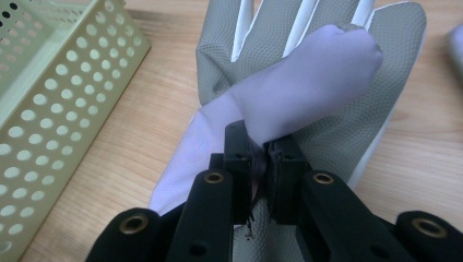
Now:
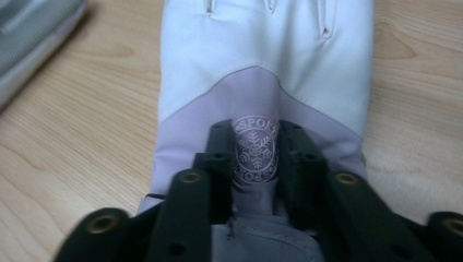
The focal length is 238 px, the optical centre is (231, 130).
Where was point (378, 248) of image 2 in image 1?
on the gripper
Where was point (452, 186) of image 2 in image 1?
out of view
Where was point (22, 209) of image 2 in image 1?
out of view
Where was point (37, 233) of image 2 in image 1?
out of view
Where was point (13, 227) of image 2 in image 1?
out of view
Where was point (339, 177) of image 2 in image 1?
on the gripper
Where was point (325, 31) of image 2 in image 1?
out of view
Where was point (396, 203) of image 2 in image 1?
out of view
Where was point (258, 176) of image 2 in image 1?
out of view
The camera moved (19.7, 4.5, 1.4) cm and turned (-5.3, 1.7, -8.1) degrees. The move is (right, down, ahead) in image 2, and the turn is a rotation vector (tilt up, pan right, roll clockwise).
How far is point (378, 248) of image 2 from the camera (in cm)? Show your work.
Match in image 1: it moves with the camera, so can't triangulate
Depth ≈ 4.6 cm
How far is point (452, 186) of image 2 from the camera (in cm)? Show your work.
Match in image 1: out of view, so can't triangulate
Depth ≈ 10.4 cm
